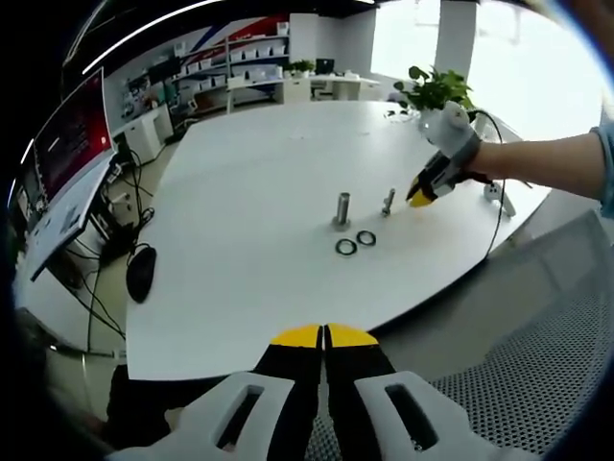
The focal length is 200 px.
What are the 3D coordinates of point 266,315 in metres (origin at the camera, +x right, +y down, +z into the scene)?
(-0.072, 0.110, 0.250)

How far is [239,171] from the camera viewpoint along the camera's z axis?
1.583ft

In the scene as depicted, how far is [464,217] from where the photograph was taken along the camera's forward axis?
1.280 feet

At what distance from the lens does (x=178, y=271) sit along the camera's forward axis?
0.283 metres

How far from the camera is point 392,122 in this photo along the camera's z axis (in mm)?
822

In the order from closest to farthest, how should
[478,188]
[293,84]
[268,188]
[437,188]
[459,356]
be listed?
[459,356], [437,188], [268,188], [478,188], [293,84]

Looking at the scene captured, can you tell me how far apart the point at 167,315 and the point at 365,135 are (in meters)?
0.755

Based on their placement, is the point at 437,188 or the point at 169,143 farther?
the point at 169,143

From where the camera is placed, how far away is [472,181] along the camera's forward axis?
513 mm

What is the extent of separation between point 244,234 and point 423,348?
339 mm

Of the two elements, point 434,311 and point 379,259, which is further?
point 379,259

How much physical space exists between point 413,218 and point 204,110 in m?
5.634

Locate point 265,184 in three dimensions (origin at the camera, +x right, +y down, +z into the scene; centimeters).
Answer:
(-12.5, -11.0, 44.0)

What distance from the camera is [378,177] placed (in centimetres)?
47.2

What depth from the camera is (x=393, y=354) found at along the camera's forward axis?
0.217 meters

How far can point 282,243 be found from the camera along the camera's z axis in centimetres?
33.2

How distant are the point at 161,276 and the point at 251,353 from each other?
21.8 centimetres
